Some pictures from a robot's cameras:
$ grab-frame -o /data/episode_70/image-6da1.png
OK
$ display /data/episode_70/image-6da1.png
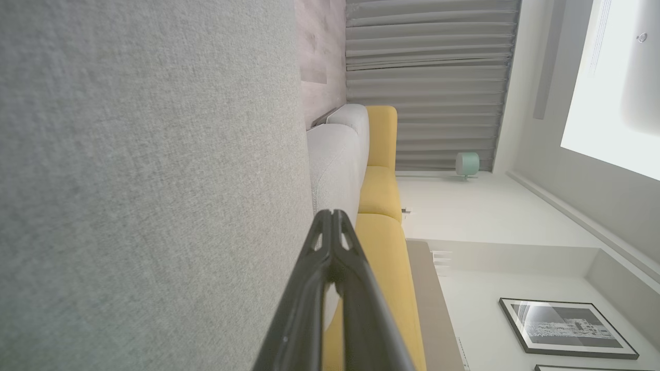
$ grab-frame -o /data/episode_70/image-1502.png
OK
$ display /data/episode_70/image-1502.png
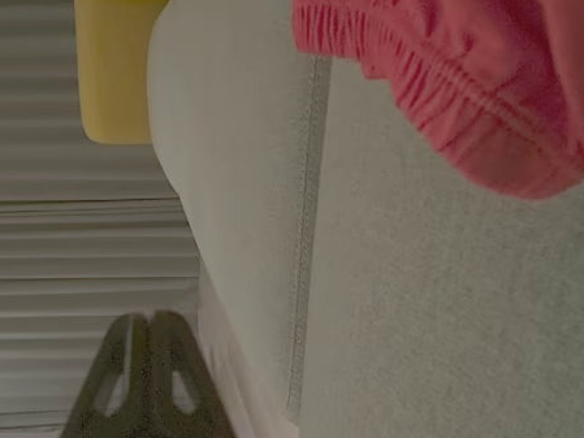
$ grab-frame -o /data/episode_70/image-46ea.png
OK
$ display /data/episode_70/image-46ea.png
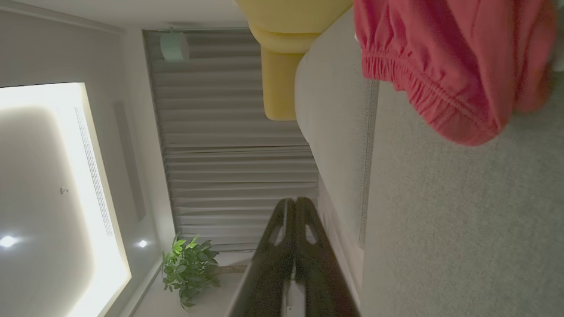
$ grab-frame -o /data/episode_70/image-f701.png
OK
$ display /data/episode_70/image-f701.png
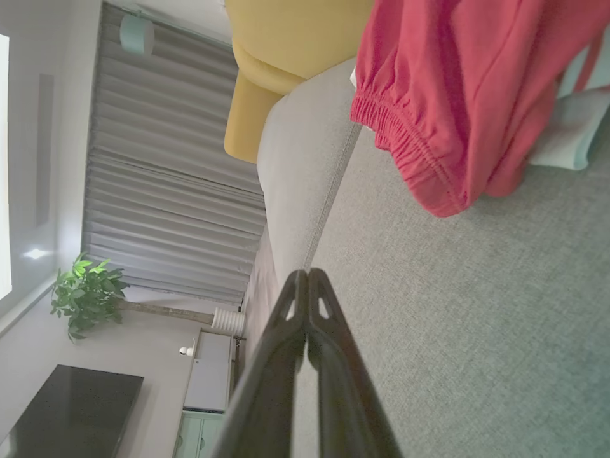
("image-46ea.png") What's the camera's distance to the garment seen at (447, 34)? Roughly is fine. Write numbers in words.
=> twelve centimetres
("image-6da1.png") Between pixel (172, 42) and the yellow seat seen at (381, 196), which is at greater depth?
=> the yellow seat seen at (381, 196)
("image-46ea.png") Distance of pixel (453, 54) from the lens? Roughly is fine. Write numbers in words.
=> thirteen centimetres
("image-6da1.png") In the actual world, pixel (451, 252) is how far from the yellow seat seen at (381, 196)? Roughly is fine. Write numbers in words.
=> seventy-two centimetres
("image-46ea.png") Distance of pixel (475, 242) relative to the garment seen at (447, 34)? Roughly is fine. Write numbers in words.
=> twelve centimetres
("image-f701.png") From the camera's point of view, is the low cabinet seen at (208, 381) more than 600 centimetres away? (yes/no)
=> no
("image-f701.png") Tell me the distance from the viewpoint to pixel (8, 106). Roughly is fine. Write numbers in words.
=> two hundred fifty-two centimetres
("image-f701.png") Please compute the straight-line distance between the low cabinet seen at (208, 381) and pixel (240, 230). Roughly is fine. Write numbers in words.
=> one hundred eighty-three centimetres
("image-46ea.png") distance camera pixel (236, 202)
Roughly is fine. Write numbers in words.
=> four hundred four centimetres
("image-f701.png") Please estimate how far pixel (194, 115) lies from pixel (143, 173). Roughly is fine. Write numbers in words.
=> eighty-six centimetres
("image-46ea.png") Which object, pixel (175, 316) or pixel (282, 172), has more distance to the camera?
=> pixel (282, 172)
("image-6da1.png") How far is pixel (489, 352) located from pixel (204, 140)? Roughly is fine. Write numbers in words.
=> one hundred seventy-nine centimetres
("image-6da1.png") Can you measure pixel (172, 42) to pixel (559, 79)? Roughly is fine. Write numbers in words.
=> three hundred seventy-four centimetres
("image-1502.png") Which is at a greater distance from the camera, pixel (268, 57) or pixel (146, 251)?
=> pixel (146, 251)
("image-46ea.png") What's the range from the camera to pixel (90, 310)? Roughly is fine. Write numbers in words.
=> two hundred seventy-seven centimetres
